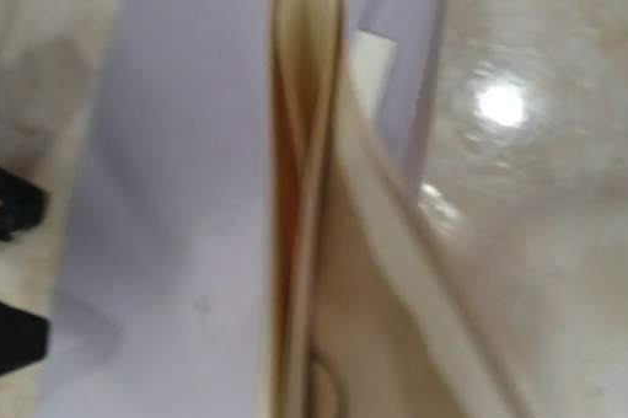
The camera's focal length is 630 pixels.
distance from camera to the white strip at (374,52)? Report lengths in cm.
roughly 19.6 cm
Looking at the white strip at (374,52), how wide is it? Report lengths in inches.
roughly 0.5 in
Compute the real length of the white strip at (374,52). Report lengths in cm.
roughly 2.1 cm
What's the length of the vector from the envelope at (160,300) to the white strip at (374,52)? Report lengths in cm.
roughly 10.9 cm
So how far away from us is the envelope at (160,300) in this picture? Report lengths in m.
roughly 0.206 m
